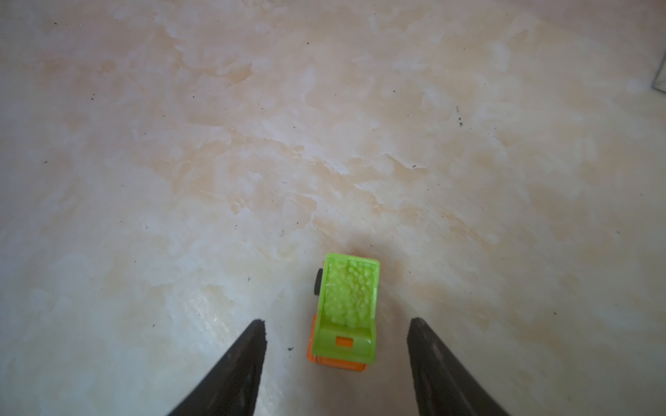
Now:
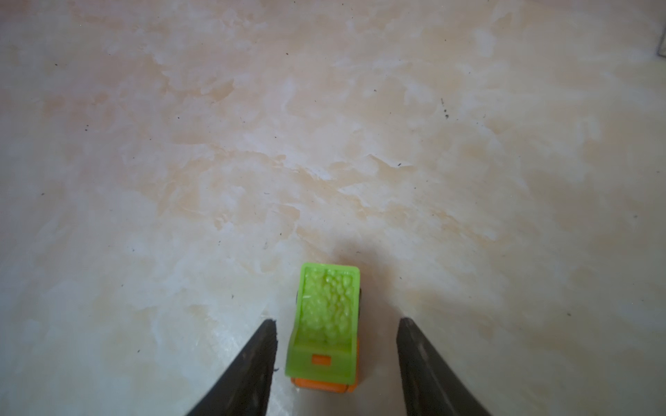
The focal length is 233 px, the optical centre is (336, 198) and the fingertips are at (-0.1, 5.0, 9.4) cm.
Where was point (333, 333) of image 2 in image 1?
[354, 318]
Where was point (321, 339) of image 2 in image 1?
[342, 324]
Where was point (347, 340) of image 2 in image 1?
[366, 325]
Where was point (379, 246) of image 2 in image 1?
[391, 242]
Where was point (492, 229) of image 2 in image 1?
[495, 234]
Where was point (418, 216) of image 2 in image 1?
[429, 216]
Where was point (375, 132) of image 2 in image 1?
[393, 132]
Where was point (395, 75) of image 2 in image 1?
[414, 78]
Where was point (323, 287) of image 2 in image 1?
[346, 276]
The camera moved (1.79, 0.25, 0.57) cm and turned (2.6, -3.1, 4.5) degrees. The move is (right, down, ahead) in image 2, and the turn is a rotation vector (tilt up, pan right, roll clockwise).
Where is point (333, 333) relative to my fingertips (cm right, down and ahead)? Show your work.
Match in image 1: (354, 318)
Lens distortion: small
Corrected for the turn = (354, 318) rotated by (-2.6, 3.1, -4.5) degrees = (377, 330)
Parallax in x = 377 - 333 = 44 px
Pixels from centre = 377 - 336 = 41 px
Depth = (focal length * move right - pixels from centre * move ahead) / parallax = (233 * 1.79 - 41 * 0.57) / 44 = (417.07 - 23.37) / 44 = 393.7 / 44 = 8.9 cm
Right of the camera ~ -0.1 cm
Down from the camera ~ 4.9 cm
Offset = (right, down, depth) - fingertips = (-0.1, 4.9, 8.9) - (-0.1, 5.0, 9.4) = (0.0, -0.1, -0.5) cm
Between the fingers? yes
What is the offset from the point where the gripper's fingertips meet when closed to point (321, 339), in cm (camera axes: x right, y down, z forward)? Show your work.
Match in image 1: (342, 324)
Lens distortion: small
Corrected for the turn = (342, 324) rotated by (-2.6, 3.1, -4.5) degrees = (366, 337)
Parallax in x = 366 - 321 = 45 px
Pixels from centre = 366 - 336 = 30 px
Depth = (focal length * move right - pixels from centre * move ahead) / parallax = (233 * 1.79 - 30 * 0.57) / 45 = (417.07 - 17.1) / 45 = 399.97 / 45 = 8.9 cm
Right of the camera ~ -0.6 cm
Down from the camera ~ 5.1 cm
Offset = (right, down, depth) - fingertips = (-0.6, 5.1, 8.9) - (-0.1, 5.0, 9.4) = (-0.5, 0.1, -0.5) cm
Between the fingers? yes
